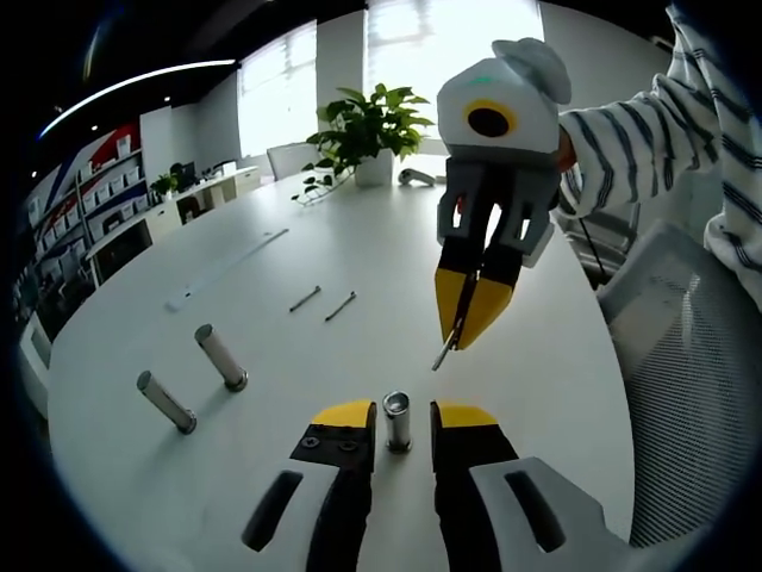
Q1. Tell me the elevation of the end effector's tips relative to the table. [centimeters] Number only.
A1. 6.4

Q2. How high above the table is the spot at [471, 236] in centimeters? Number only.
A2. 11.6

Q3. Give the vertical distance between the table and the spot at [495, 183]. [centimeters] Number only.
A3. 14.7

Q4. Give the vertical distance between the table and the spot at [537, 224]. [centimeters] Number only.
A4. 13.2

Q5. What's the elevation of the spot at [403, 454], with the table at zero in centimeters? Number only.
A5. 0.0

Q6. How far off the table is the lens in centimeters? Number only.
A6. 17.9

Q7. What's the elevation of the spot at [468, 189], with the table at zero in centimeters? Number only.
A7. 14.2

